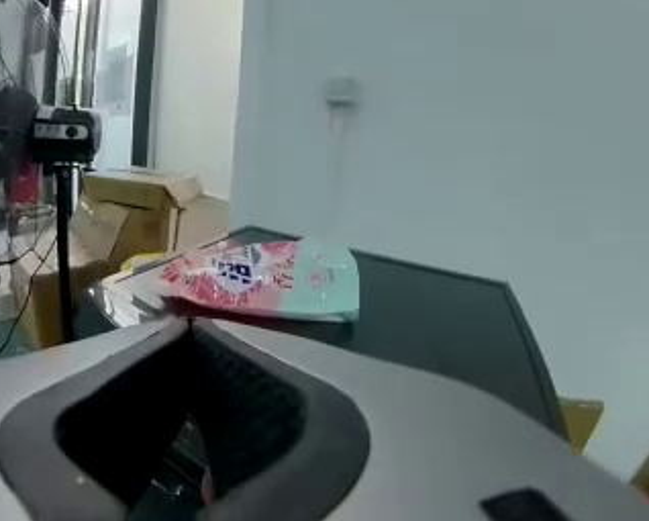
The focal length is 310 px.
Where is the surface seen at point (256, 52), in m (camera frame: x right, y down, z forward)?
(-0.183, -0.684, 0.867)

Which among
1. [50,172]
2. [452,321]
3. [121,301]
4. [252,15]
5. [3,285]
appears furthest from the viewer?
[3,285]

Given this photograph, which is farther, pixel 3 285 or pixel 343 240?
pixel 3 285

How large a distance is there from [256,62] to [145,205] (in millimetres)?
797

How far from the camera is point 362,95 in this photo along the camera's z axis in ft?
2.785

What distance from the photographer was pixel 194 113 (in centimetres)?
142.1

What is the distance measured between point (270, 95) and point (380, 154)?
1.330ft

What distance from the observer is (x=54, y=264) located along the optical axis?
0.911m

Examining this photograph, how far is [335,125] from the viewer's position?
2.960ft

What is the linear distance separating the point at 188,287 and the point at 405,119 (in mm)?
733

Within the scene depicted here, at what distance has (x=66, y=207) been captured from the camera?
0.673 m

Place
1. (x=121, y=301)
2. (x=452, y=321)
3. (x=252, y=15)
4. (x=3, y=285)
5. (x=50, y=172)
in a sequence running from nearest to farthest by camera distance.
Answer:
1. (x=121, y=301)
2. (x=452, y=321)
3. (x=50, y=172)
4. (x=252, y=15)
5. (x=3, y=285)

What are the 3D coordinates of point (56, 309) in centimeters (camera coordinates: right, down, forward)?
(-99.8, 26.5, 93.0)

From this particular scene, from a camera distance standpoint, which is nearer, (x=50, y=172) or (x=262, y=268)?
(x=262, y=268)

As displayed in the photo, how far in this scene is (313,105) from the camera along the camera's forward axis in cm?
89.9

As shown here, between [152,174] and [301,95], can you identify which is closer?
[301,95]

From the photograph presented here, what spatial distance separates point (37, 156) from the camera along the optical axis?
1.700ft

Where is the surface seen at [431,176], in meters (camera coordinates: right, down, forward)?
(0.299, -0.212, 0.869)

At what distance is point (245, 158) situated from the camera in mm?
1004

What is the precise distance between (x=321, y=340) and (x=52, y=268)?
1103mm

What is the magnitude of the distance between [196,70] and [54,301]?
1.354 meters

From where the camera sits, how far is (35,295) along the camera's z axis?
838 mm

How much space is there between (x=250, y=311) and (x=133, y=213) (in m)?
1.089
